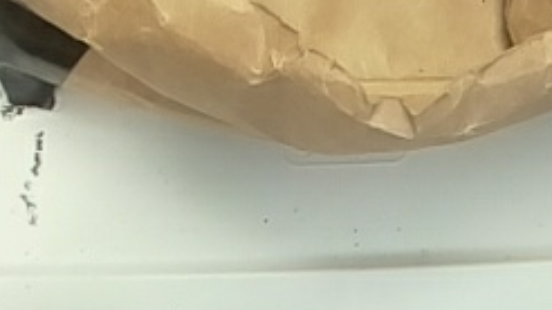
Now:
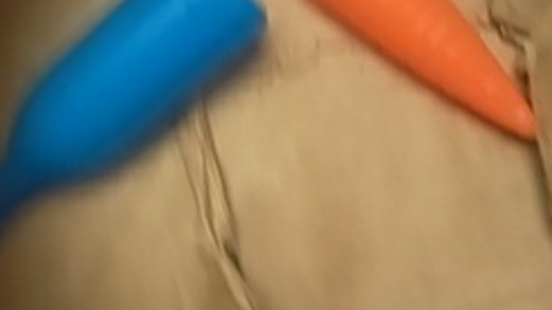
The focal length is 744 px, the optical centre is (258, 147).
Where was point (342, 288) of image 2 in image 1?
[322, 35]
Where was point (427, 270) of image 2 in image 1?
[394, 40]
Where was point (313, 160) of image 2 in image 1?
out of view
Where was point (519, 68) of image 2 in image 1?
out of view
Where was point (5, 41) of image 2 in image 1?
out of view
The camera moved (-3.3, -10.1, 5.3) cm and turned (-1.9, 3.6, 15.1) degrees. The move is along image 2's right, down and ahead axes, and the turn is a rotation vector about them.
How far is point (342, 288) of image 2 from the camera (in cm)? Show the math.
In image 1: (322, 35)
Lens distortion: small
Corrected for the turn = (322, 35) rotated by (1.9, -3.6, -15.1) degrees = (241, 3)
Shift in y = 3 - 288 = -285 px
Pixels from centre = 3 - 147 = -144 px
Depth = (focal length × move down - pixels from centre × move ahead) / shift = (744 × (-10.1) - (-144) × 5.3) / (-285) = (-7514.4 - (-763.2)) / (-285) = -6751.2 / (-285) = 23.7 cm
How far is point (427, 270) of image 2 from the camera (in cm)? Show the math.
In image 1: (394, 40)
Lens distortion: small
Corrected for the turn = (394, 40) rotated by (1.9, -3.6, -15.1) degrees = (312, -10)
Shift in y = -10 - 270 = -280 px
Pixels from centre = -10 - 147 = -157 px
Depth = (focal length × move down - pixels from centre × move ahead) / shift = (744 × (-10.1) - (-157) × 5.3) / (-280) = (-7514.4 - (-832.1)) / (-280) = -6682.3 / (-280) = 23.9 cm
